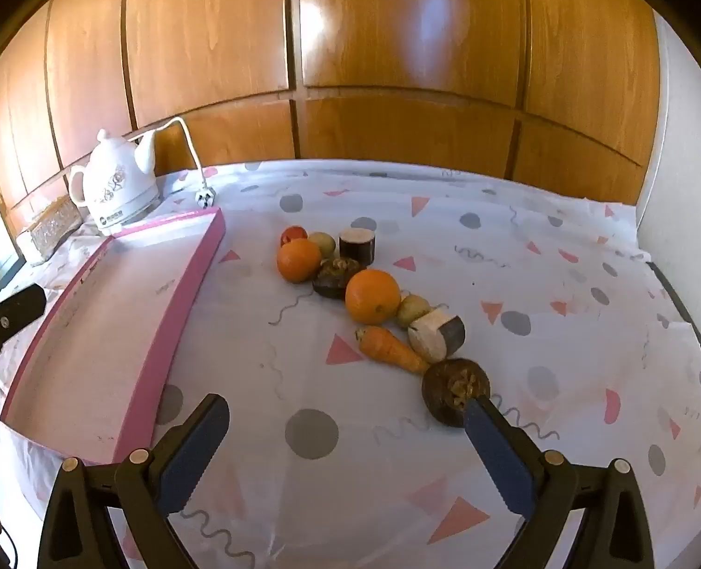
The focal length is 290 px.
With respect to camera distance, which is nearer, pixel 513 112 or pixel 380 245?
pixel 380 245

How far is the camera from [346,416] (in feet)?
0.501

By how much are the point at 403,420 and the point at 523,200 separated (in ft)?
1.429

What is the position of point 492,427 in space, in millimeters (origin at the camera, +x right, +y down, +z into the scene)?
(47, 46, 77)

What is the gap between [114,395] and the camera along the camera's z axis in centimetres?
14.4

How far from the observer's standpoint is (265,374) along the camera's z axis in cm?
17.4

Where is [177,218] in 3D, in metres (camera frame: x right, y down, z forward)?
(-0.215, -0.088, 0.306)

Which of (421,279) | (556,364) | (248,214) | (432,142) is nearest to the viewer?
(556,364)

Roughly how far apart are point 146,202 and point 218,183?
0.470 feet

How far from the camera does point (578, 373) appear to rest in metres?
0.168

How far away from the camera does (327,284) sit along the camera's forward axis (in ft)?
0.745

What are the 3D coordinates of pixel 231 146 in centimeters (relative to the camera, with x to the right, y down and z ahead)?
(-22.2, -26.7, 46.5)

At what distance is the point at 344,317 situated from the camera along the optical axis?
21.8 centimetres

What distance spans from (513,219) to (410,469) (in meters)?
0.336

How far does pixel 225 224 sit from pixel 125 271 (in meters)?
0.144

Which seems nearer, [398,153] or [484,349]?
[484,349]

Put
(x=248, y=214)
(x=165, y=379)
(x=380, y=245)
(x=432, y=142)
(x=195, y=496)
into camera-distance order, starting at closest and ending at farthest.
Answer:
(x=195, y=496), (x=165, y=379), (x=380, y=245), (x=248, y=214), (x=432, y=142)

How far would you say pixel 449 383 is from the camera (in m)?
0.148

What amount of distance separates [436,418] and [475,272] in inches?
6.72

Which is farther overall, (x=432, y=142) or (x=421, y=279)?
(x=432, y=142)

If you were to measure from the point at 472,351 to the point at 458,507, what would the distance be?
0.113 m

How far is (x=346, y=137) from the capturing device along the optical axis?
0.451 m

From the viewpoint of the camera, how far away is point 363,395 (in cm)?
16.5
